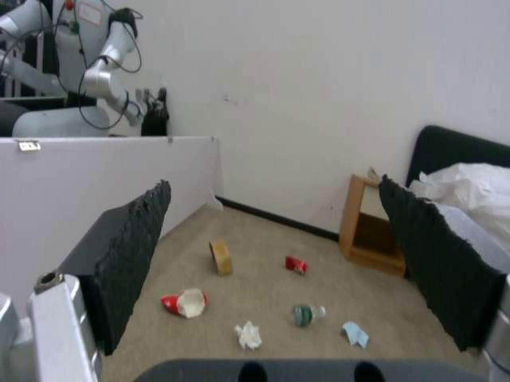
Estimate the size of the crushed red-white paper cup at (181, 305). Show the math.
Physical span ≈ 14.2 cm
Edges: (167, 310), (206, 298)
Span in pixels = sqrt((206 - 167)^2 + (310 - 298)^2) = 41 px
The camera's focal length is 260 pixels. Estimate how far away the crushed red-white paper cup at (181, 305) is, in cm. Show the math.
Depth = focal length * physical span / span in pixels = 260 * 14.2 / 41 = 90.0 cm
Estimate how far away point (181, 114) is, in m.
2.092
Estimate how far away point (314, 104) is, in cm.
198.6
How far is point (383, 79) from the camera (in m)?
1.915
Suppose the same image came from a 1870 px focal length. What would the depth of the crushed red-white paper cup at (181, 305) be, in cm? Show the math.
Depth = focal length * physical span / span in pixels = 1870 * 14.2 / 41 = 647.7 cm
